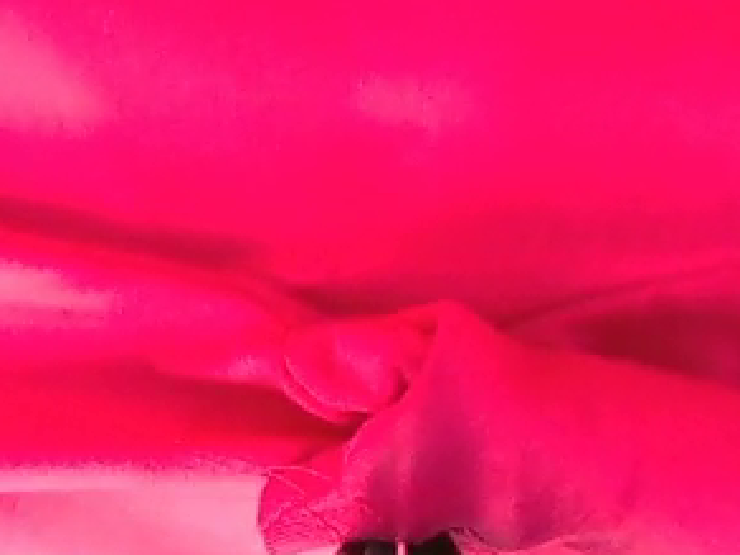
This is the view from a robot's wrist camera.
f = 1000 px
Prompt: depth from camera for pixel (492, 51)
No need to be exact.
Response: The depth is 12 cm.

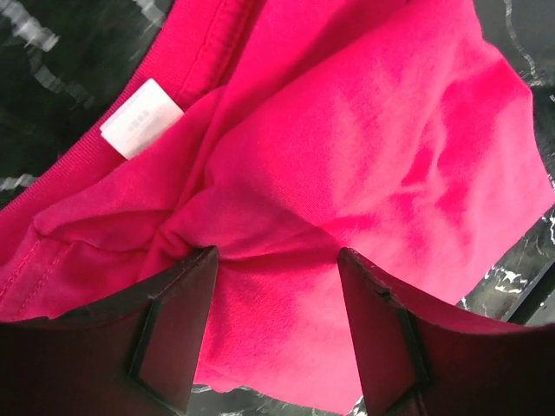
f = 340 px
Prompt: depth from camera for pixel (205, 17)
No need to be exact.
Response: The depth is 12 cm.

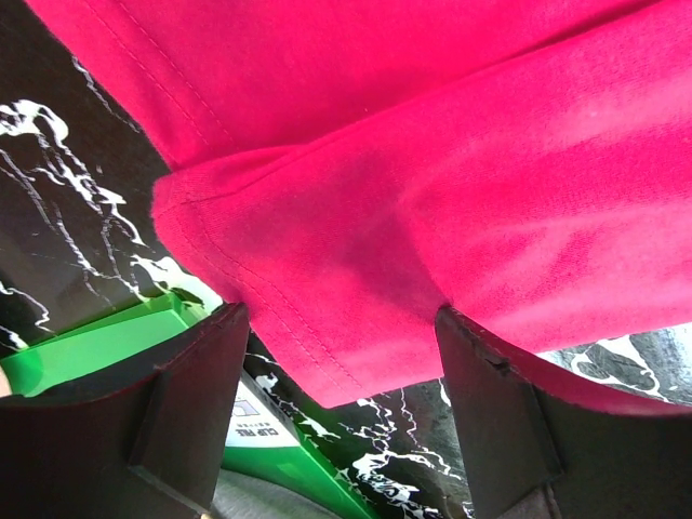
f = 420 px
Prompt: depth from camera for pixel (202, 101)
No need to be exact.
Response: The depth is 12 cm.

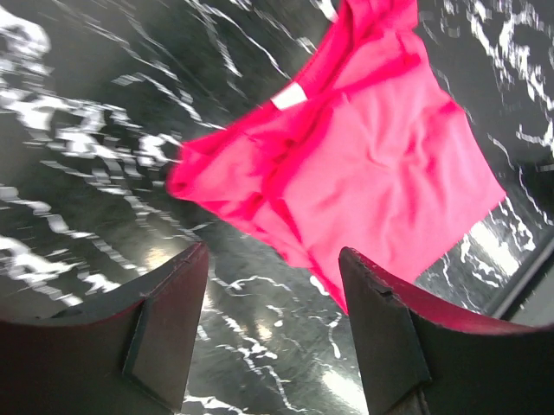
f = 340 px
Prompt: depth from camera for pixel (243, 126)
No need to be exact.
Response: The depth is 27 cm.

